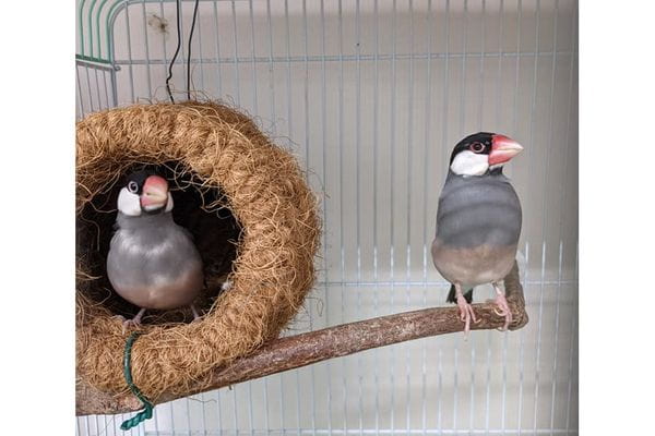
The true width of the wooden perch branch is 1.4 cm.
The real width of the green twine tie on nest is roughly 0.4 cm.
The camera's distance to the green twine tie on nest comes out to 47.0 cm.
Along the camera's viewing axis, the wooden perch branch is 48.8 cm out.
